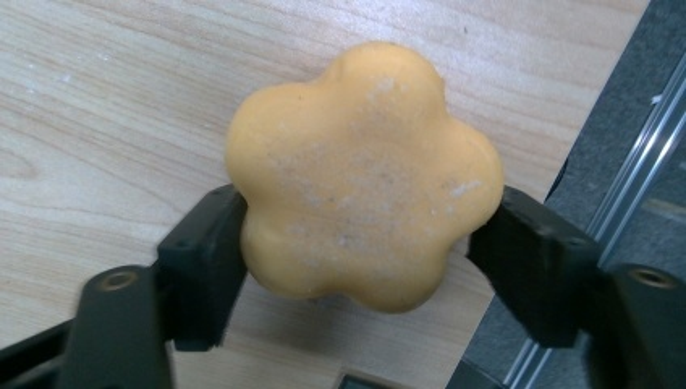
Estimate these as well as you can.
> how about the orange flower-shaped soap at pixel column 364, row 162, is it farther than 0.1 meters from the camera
nope
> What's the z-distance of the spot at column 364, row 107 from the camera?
0.067 meters
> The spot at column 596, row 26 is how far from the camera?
0.098 meters
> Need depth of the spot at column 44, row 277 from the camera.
0.113 meters
